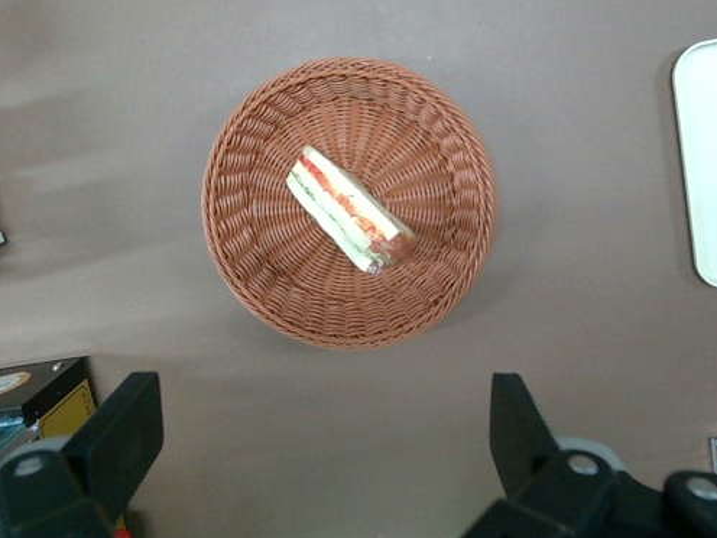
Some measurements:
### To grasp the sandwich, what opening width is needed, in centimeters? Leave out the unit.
5

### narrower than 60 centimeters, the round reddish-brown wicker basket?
Yes.

